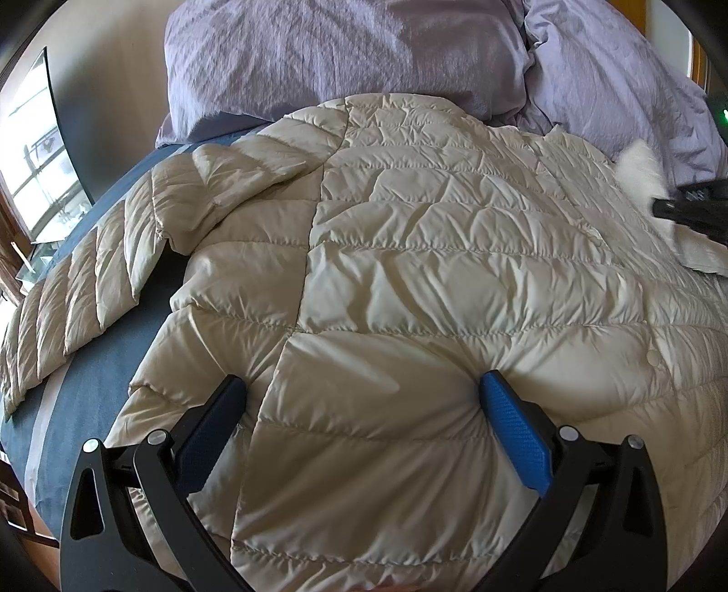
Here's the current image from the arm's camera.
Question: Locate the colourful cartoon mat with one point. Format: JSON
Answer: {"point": null}

